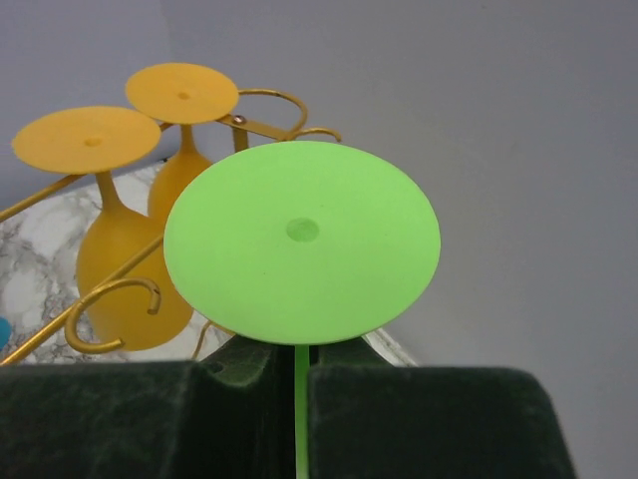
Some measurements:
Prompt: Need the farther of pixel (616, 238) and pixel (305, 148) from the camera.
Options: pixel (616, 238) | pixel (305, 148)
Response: pixel (616, 238)

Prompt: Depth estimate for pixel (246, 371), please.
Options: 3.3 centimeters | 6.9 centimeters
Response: 6.9 centimeters

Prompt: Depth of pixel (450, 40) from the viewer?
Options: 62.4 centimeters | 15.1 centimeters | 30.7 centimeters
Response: 30.7 centimeters

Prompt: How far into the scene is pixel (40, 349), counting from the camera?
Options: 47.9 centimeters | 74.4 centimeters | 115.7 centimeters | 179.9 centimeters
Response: 47.9 centimeters

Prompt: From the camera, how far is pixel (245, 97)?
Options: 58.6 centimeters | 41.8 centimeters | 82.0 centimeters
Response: 58.6 centimeters

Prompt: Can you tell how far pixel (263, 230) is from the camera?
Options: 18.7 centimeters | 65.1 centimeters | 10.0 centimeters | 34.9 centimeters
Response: 10.0 centimeters

